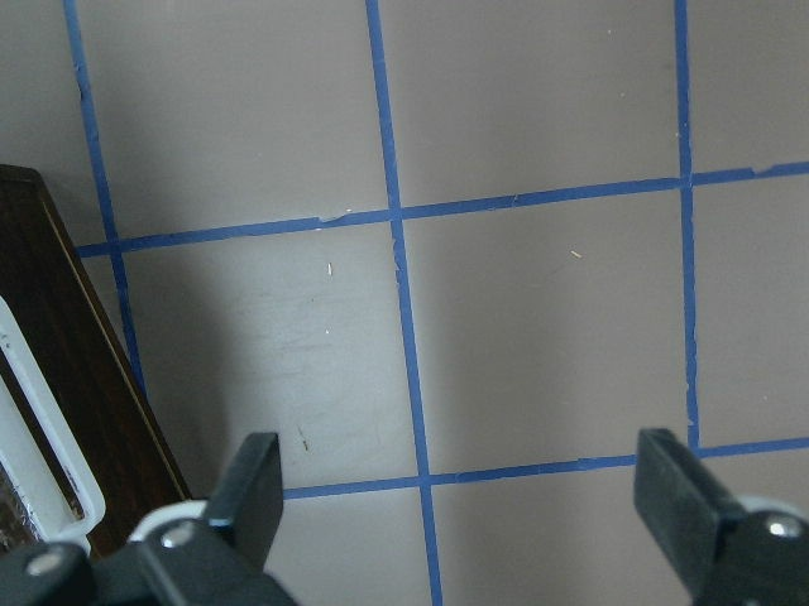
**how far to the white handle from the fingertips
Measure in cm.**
30.2 cm

